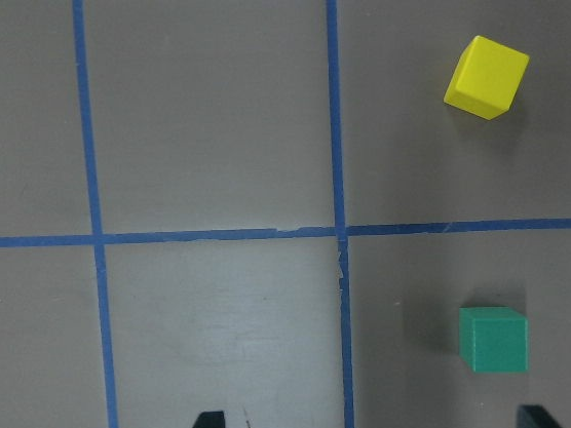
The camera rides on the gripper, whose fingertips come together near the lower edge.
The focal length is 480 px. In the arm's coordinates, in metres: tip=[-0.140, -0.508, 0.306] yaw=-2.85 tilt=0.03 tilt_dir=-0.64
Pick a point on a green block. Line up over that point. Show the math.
Green block: at (493, 333)
Spot straight below the gripper: (348, 279)
Offset right in the picture ≈ 0.131 m
Offset up in the picture ≈ -0.044 m
Picture right, in the arm's axes = (cos(yaw), sin(yaw)) = (cos(-2.85), sin(-2.85)) = (-0.958, -0.287)
Picture up, in the arm's axes = (-sin(yaw), cos(yaw)) = (0.287, -0.958)
Move = offset right · picture right + offset up · picture up = 0.131 · (-0.958, -0.287) + (-0.044) · (0.287, -0.958) = (-0.138, 0.005) m
Target = tip + move = (-0.140, -0.508) + (-0.138, 0.005) = (-0.278, -0.503) m
Length of the move = √((-0.138)² + 0.005²) = 0.138 m
Lined up already (within 0.02 m)? 0.138 ≥ 0.02, so no
